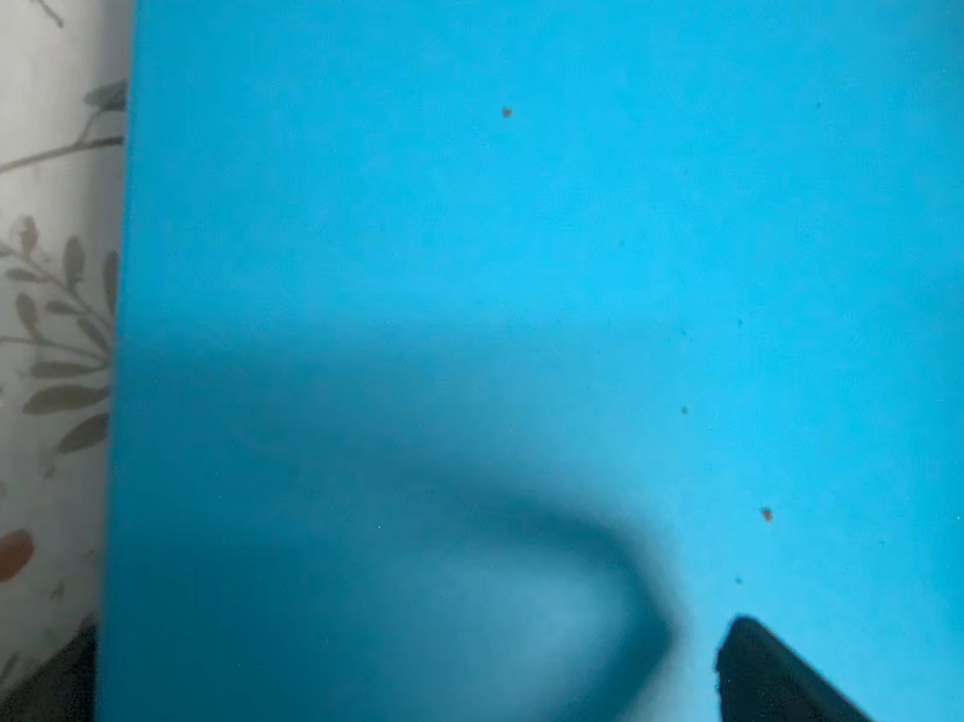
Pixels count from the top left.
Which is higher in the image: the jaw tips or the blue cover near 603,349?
The blue cover near 603,349.
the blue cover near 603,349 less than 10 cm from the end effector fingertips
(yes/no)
Yes.
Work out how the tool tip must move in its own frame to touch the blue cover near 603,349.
Right 3.4 cm / up 3.3 cm / forward 3.2 cm.
